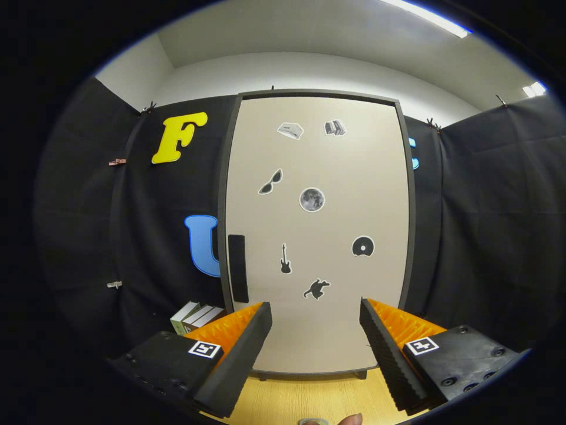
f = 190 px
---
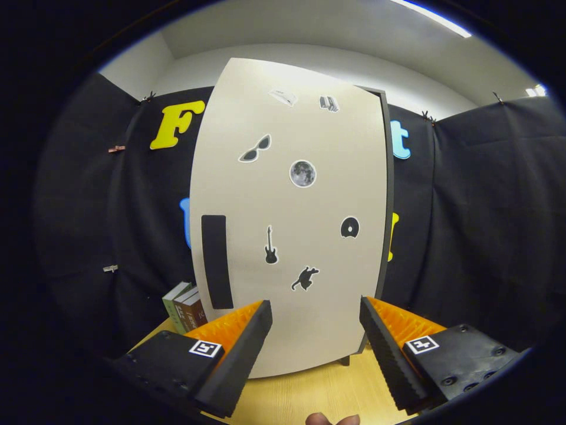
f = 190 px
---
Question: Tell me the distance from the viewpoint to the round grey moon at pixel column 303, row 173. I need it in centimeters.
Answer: 30 cm

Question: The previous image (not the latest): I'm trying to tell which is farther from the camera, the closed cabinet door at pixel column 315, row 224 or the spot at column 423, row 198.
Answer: The spot at column 423, row 198

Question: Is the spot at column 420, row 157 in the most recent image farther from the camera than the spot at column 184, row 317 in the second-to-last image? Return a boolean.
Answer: True

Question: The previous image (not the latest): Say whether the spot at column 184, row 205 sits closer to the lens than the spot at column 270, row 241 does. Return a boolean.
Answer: False

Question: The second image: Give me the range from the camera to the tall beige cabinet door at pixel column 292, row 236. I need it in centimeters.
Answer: 30 cm

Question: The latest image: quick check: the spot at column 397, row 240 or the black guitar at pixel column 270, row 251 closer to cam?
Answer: The black guitar at pixel column 270, row 251

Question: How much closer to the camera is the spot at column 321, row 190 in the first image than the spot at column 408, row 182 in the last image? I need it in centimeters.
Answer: 57 cm

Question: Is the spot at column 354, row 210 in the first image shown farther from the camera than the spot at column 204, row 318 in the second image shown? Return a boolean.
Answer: False

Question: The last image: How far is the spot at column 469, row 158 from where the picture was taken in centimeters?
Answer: 62 cm

